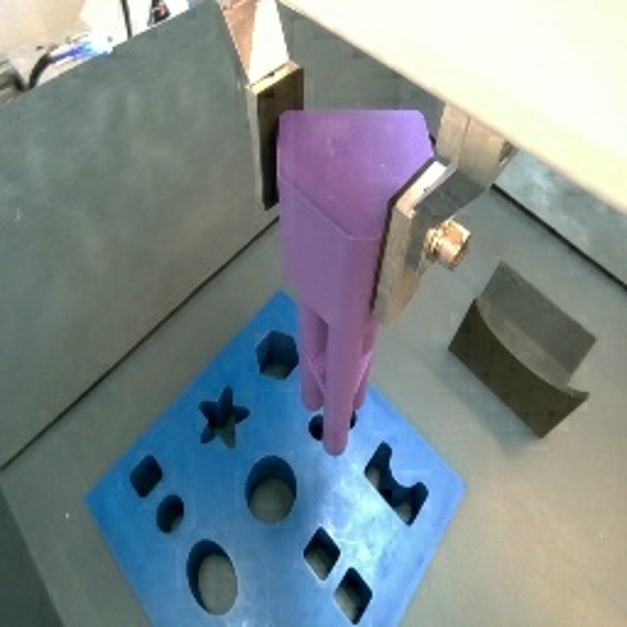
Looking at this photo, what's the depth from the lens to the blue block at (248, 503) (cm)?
About 33.0 cm
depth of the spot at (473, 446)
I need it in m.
About 0.395 m
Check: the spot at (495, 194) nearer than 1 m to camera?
Yes
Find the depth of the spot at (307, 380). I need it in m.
About 0.230 m
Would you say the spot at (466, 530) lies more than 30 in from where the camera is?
No
